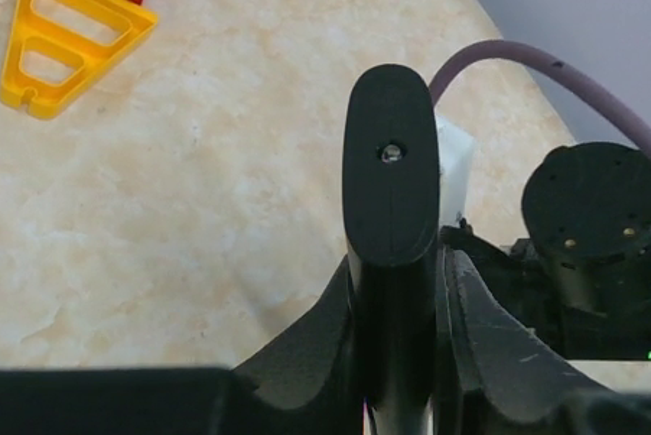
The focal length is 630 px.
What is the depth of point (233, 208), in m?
0.46
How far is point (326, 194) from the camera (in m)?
0.52
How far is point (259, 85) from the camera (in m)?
0.53
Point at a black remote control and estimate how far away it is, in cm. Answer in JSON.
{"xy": [390, 171], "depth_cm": 9.4}
